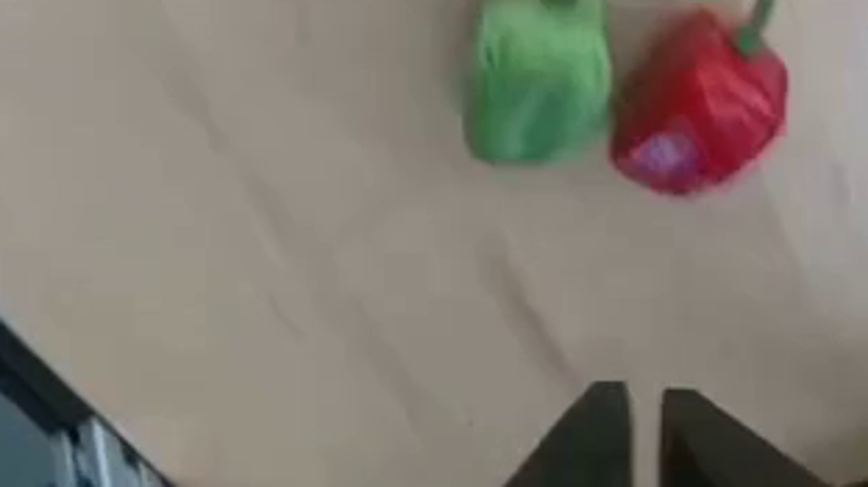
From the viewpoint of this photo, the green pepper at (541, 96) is 16.2 cm away.
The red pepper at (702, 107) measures 3.5 cm across.
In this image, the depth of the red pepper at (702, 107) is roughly 16.3 cm.
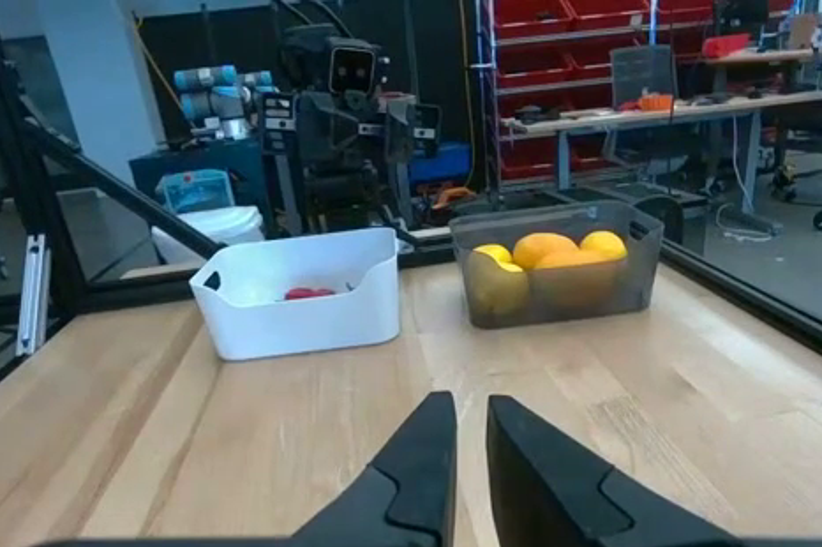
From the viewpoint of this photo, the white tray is 53.1 cm away.
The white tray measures 18.4 cm across.
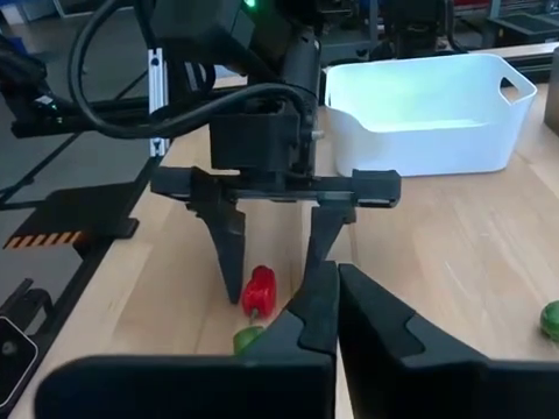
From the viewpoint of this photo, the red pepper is 26.4 cm away.
